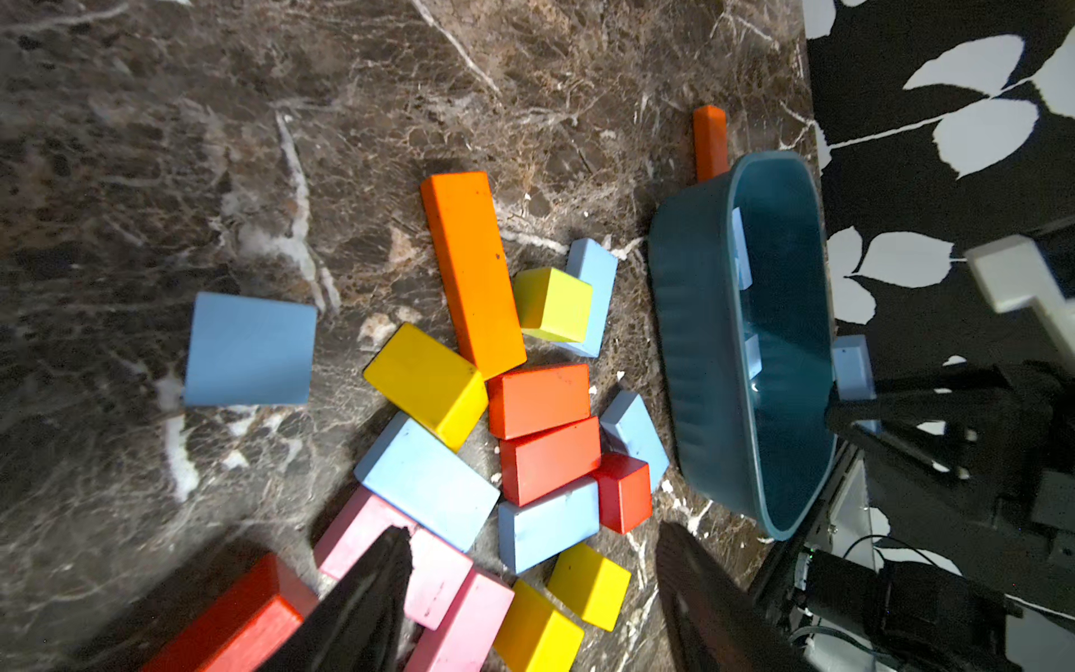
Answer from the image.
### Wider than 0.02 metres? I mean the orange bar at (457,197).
Yes.

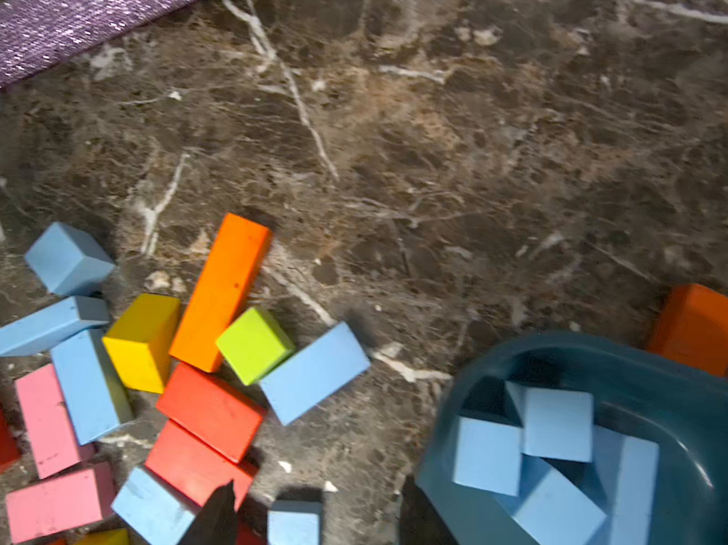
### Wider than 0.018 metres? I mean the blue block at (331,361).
Yes.

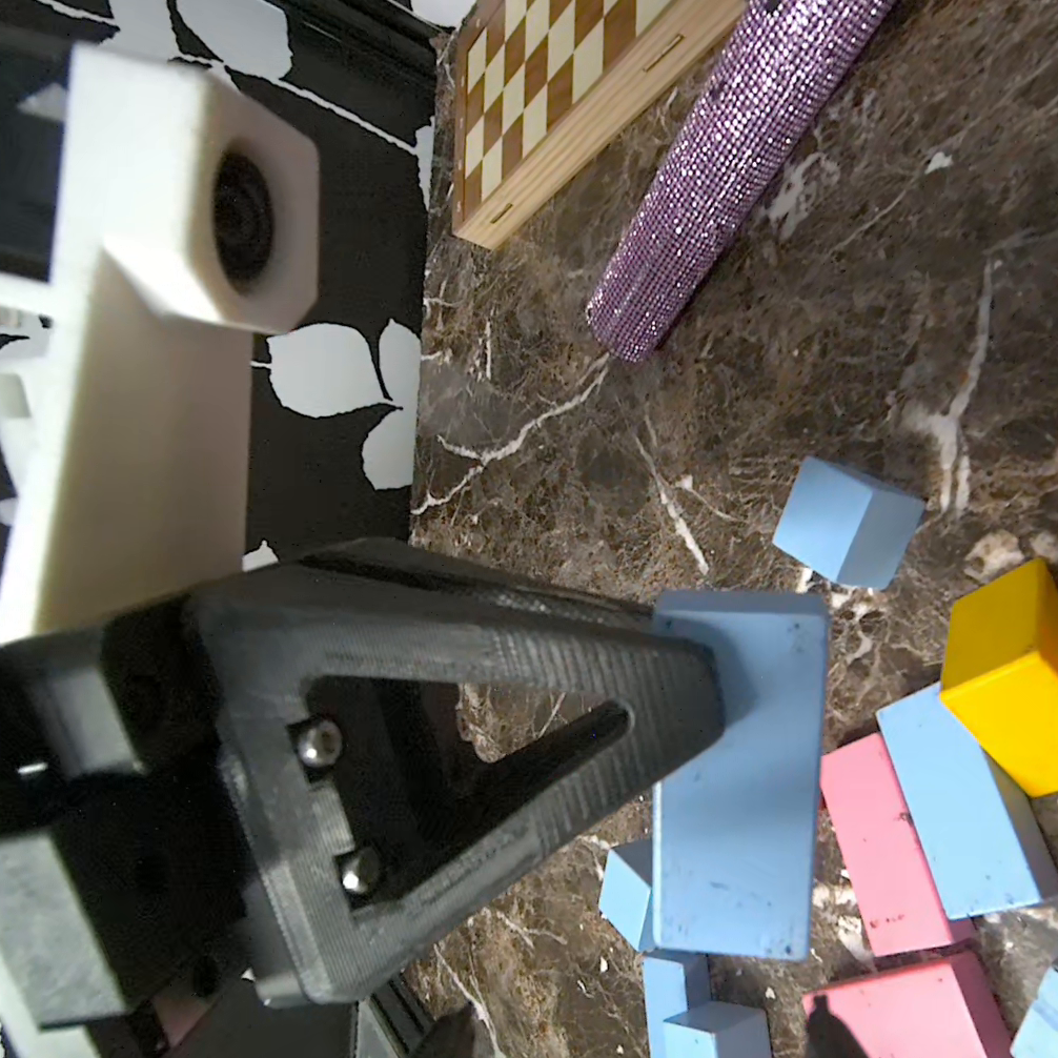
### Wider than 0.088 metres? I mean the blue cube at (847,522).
No.

